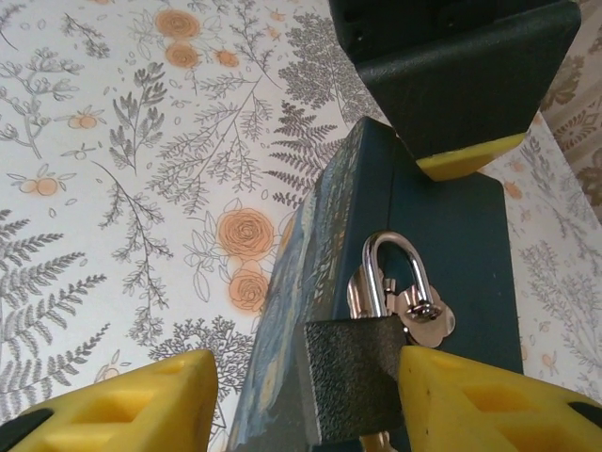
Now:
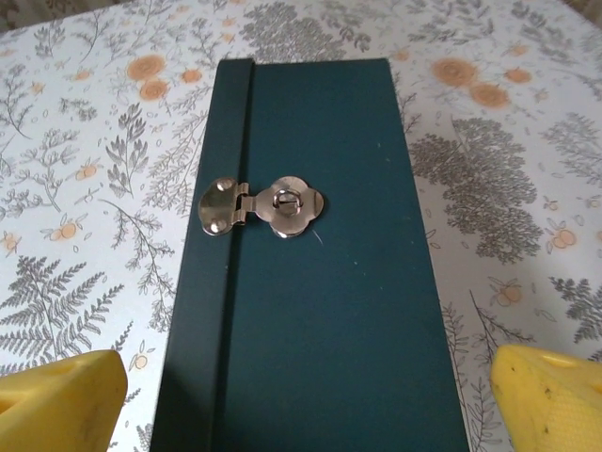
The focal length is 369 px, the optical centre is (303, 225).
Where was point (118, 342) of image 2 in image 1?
[86, 344]
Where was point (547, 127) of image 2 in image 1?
[525, 247]
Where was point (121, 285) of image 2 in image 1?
[103, 276]
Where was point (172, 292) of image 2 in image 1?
[162, 302]
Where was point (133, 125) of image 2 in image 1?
[151, 87]
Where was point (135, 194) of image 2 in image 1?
[139, 171]
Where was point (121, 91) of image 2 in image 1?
[144, 40]
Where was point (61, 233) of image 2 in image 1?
[36, 186]
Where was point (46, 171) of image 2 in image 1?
[30, 100]
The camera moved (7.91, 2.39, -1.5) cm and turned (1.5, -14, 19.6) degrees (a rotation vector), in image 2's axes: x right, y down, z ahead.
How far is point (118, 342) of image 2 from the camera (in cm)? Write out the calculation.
Match in image 1: (86, 344)
Lens distortion: small
Corrected for the turn = (86, 344) rotated by (-1.5, 14, -19.6) degrees = (239, 390)
Shift in x = 239 - 118 = 121 px
Pixels from centre = 239 - 303 = -64 px
Depth = (focal length * move right - pixels from centre * move ahead) / shift = (369 * 7.91 - (-64) * (-1.5)) / 121 = (2918.79 - 96) / 121 = 2822.79 / 121 = 23.3 cm
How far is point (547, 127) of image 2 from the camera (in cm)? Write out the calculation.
Match in image 1: (525, 247)
Lens distortion: small
Corrected for the turn = (525, 247) rotated by (-1.5, 14, -19.6) degrees = (665, 153)
Shift in x = 665 - 547 = 118 px
Pixels from centre = 665 - 303 = 362 px
Depth = (focal length * move right - pixels from centre * move ahead) / shift = (369 * 7.91 - 362 * (-1.5)) / 118 = (2918.79 - (-543)) / 118 = 3461.79 / 118 = 29.3 cm
